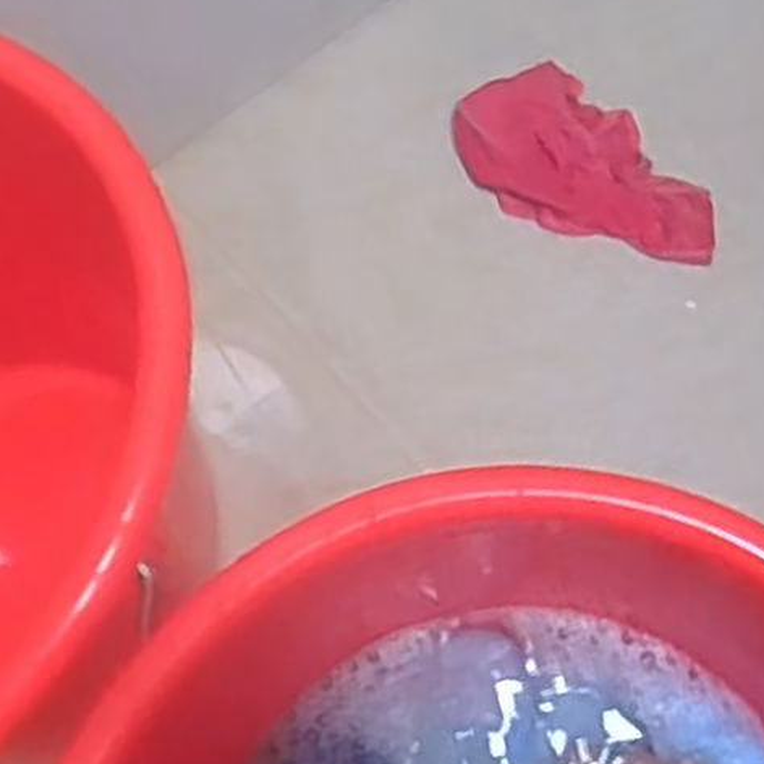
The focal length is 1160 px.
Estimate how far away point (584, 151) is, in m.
0.845
